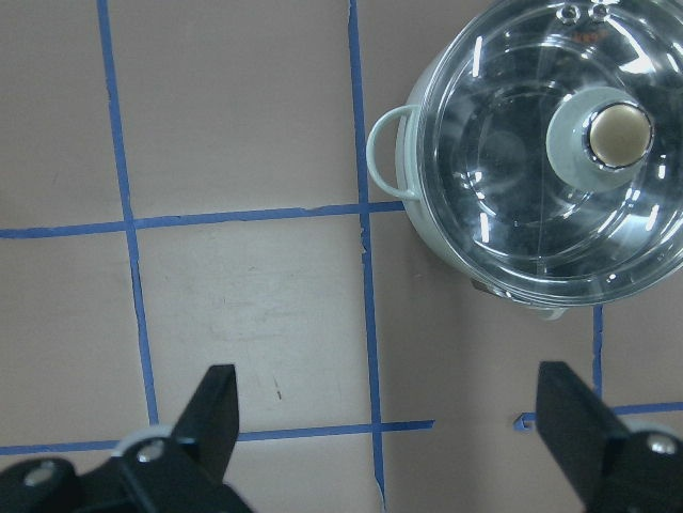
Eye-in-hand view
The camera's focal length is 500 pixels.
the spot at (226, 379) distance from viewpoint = 13.2 centimetres
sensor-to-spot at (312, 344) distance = 52.9 centimetres
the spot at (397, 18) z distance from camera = 48.2 centimetres
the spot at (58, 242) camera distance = 51.0 centimetres
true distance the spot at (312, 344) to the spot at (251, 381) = 7.7 centimetres
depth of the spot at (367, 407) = 54.0 centimetres
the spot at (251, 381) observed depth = 53.5 centimetres
